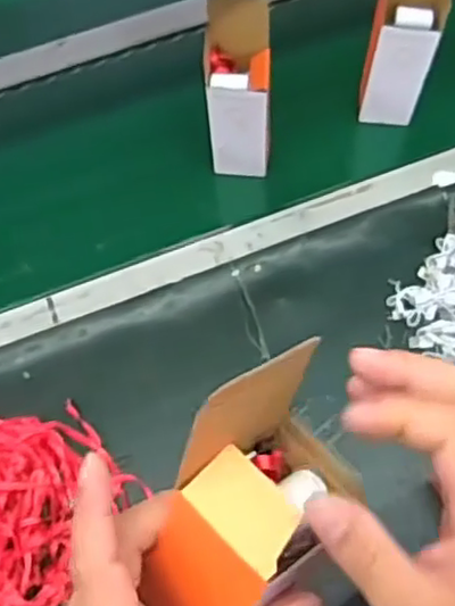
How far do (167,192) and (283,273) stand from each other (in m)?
0.216

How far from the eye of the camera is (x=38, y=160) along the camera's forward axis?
3.308ft

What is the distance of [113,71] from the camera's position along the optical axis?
0.950m

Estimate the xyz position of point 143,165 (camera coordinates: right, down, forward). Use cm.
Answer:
(-11.1, -18.6, 98.1)

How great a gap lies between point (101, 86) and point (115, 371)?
15.15 inches

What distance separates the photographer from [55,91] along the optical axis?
97.6 centimetres

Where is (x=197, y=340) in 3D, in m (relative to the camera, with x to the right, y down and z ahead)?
(-0.034, 0.040, 0.842)

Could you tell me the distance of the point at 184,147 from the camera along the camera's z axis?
951mm

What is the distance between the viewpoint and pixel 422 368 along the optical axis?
316 mm

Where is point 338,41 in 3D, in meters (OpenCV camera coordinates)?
(0.146, -0.345, 0.950)

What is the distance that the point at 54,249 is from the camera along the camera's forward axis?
1038 millimetres

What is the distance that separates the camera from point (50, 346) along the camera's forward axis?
83.2 centimetres

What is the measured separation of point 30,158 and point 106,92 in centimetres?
14.3

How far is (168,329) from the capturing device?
83.9 cm

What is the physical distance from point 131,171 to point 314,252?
287mm

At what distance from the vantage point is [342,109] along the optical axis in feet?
3.177
